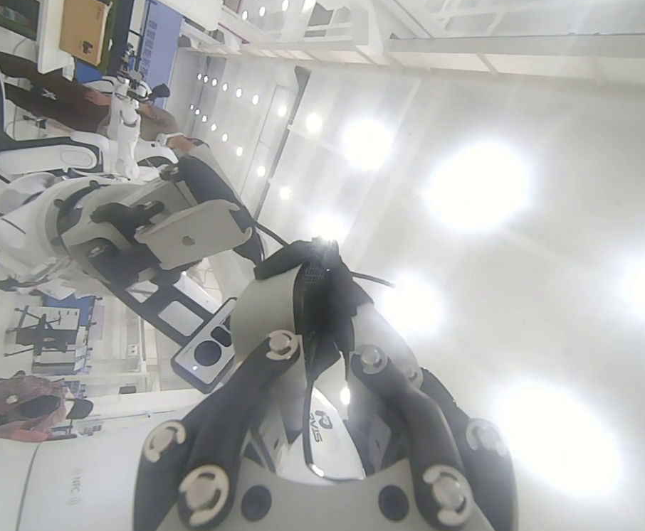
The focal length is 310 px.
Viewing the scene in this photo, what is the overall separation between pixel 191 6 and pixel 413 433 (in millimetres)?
7606

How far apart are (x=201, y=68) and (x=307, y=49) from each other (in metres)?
2.746

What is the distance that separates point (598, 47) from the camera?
2696 mm

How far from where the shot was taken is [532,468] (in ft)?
8.882

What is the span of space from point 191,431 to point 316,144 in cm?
603.1

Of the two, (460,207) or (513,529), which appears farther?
(460,207)

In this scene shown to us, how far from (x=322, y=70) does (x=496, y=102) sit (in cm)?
357.8

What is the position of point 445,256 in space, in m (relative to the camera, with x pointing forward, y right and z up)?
(3.692, 1.457, 0.094)

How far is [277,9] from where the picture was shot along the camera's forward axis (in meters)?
6.626

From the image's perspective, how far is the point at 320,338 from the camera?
11.8 centimetres

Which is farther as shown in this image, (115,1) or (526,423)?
(526,423)

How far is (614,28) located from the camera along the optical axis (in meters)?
2.686

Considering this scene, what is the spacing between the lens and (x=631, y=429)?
2.274 m

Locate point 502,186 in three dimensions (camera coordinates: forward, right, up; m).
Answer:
(3.282, 1.884, 0.811)

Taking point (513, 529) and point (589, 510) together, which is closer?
point (513, 529)

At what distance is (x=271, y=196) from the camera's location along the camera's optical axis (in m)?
6.505

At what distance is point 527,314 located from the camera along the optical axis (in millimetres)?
2923
